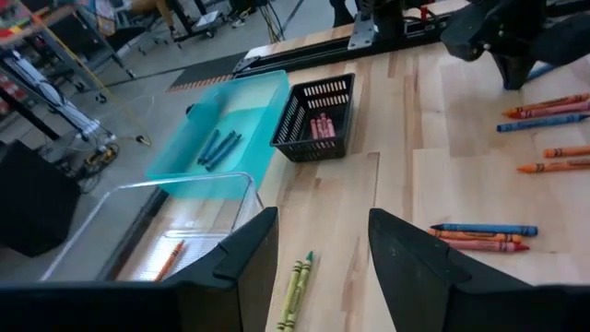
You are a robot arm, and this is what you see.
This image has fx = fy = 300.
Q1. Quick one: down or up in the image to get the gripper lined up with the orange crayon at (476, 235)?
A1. down

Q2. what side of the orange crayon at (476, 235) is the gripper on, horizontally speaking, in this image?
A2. left

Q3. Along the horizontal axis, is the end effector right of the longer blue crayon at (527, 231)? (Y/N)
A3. N

